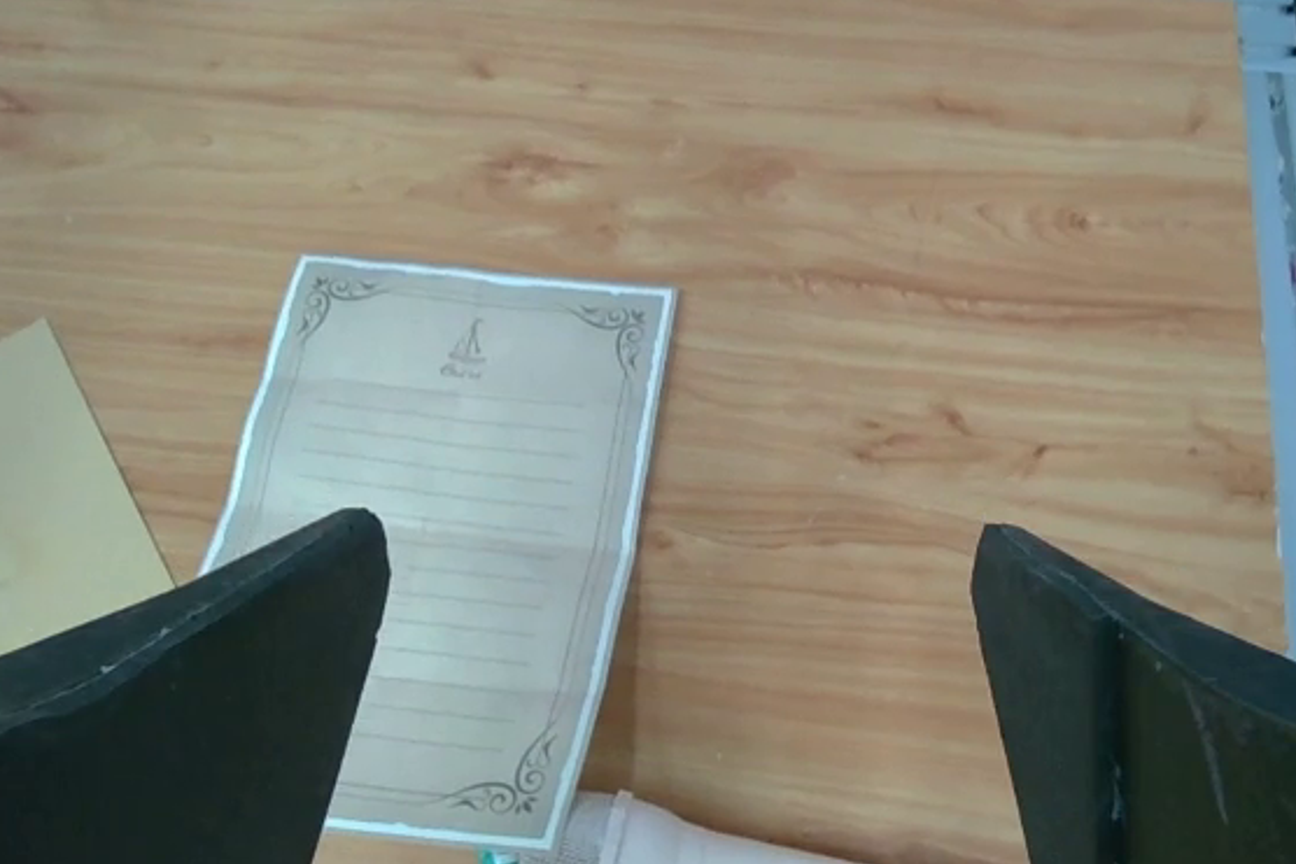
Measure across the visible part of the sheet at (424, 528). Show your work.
Real size ≈ 25.4 cm
Edges: (374, 831), (467, 270)
Size in pixels = √((467 − 374)² + (831 − 270)²) = 569 px
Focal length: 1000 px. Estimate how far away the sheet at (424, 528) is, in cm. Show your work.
Depth = focal length × real size / size in pixels = 1000 × 25.4 / 569 = 44.6 cm
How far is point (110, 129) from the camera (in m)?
0.528
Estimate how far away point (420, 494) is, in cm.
44.4
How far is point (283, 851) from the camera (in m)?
0.115
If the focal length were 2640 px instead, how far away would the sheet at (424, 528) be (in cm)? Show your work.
Depth = focal length × real size / size in pixels = 2640 × 25.4 / 569 = 117.8 cm
